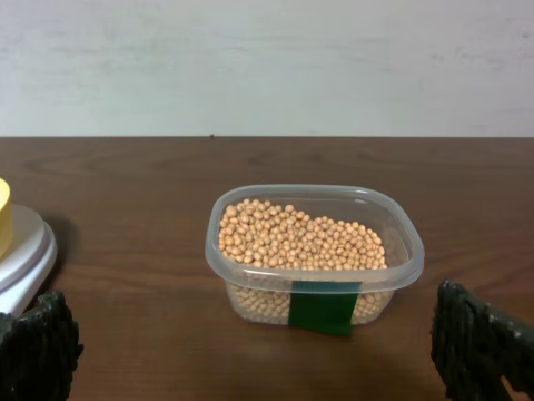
How far sideways must you move the gripper to be aligned with the tub at (381, 277)? [meters] Answer: right by 0.09
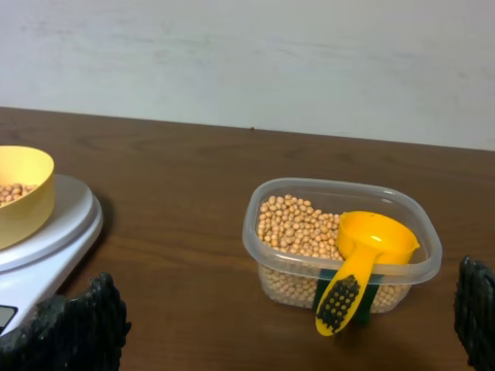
How far sideways must you move the gripper to be aligned with the yellow scoop at (362, 261)? [meters] Answer: right by 0.06
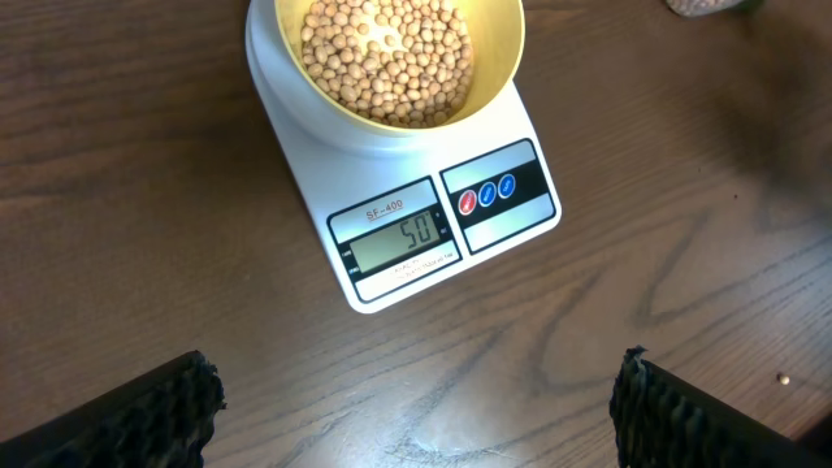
How far sideways must you move the gripper to be aligned with the pale yellow bowl at (503, 59)? [meters] Answer: right by 0.04
